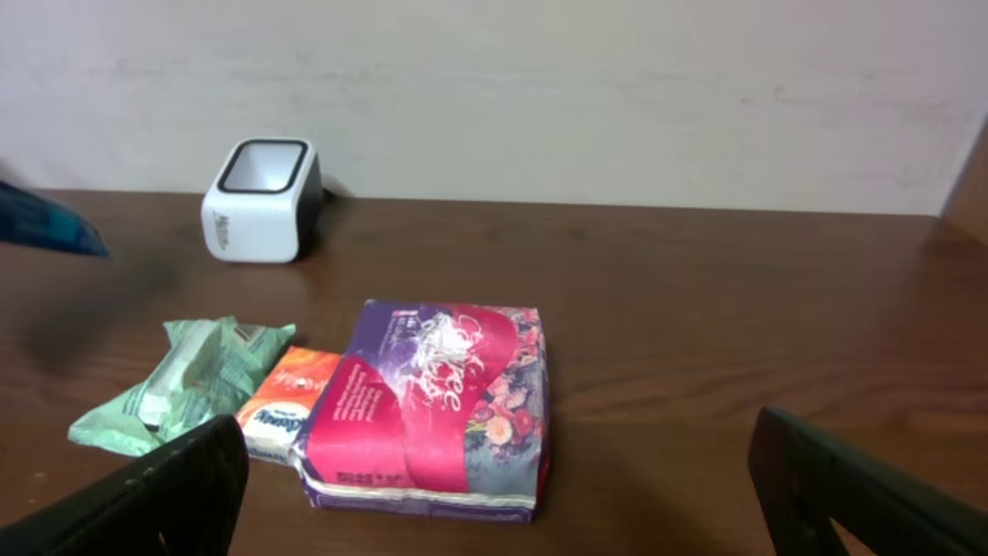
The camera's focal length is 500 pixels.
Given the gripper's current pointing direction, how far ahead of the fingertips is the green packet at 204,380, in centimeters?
16.2 centimeters
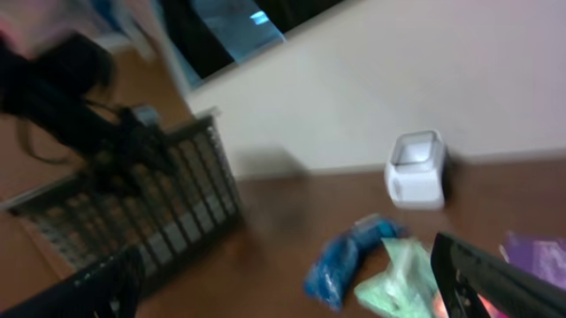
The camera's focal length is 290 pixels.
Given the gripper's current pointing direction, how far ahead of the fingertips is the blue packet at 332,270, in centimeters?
20.8 centimeters
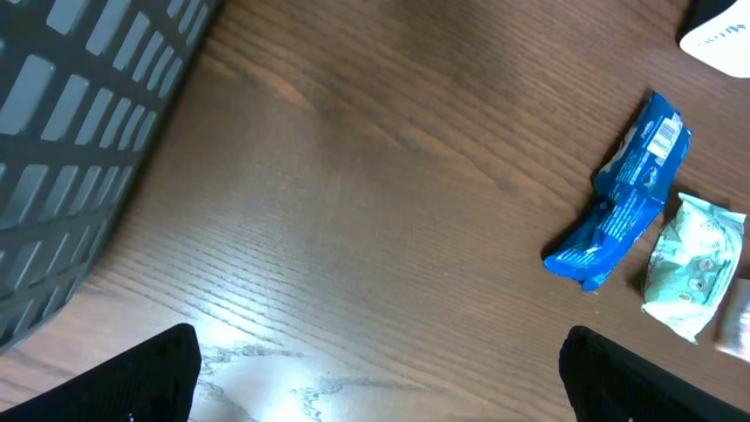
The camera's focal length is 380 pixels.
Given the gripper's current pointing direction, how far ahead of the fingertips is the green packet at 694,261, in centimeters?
20.3 centimeters
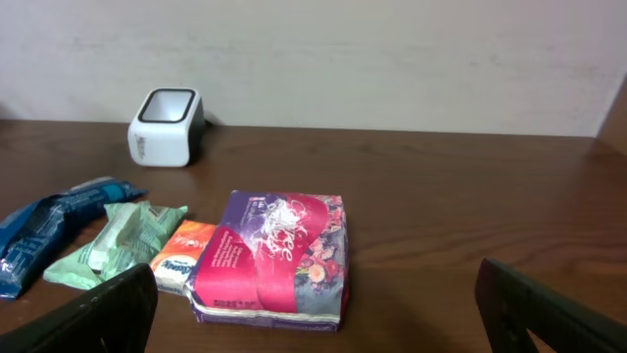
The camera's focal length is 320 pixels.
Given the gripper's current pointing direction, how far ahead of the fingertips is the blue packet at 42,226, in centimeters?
18.8 centimeters
